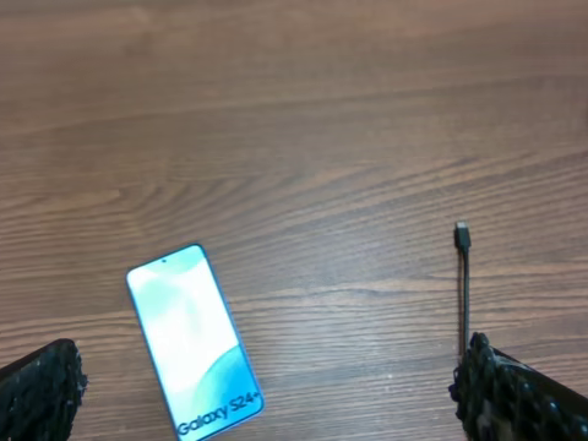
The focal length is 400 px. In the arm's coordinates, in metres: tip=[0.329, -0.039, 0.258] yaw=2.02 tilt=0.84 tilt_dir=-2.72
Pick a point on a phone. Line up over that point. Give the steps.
Phone: at (214, 398)
Where the gripper would land: (263, 376)
Offset right in the picture ≈ -0.040 m
Offset up in the picture ≈ -0.018 m
Picture right, in the arm's axes = (cos(yaw), sin(yaw)) = (cos(2.02), sin(2.02)) = (-0.434, 0.901)
Picture up, in the arm's axes = (-sin(yaw), cos(yaw)) = (-0.901, -0.434)
Move = offset right * picture right + offset up * picture up = -0.040 * (-0.434, 0.901) + (-0.018) * (-0.901, -0.434) = (0.034, -0.028) m
Target = tip + move = (0.329, -0.039) + (0.034, -0.028) = (0.363, -0.067) m
Distance to move = sqrt(0.034^2 + (-0.028)^2) = 0.044 m
Already lined up (within 0.02 m)? 0.044 >= 0.02, so no
